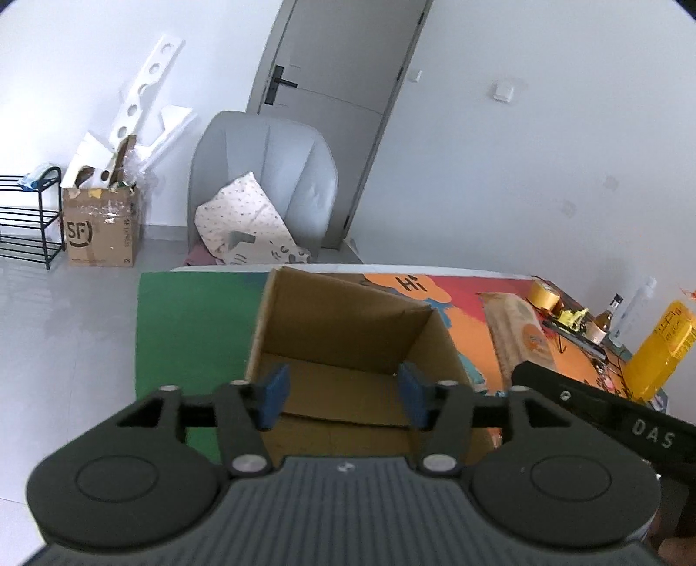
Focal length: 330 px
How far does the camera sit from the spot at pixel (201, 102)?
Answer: 136 centimeters.
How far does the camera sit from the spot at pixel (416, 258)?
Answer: 168 centimeters.
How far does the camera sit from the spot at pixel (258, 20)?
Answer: 120 centimeters.
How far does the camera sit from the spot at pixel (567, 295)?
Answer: 92 centimeters.
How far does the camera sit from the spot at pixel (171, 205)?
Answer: 162 centimeters.
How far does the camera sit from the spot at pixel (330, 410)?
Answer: 28 centimeters.
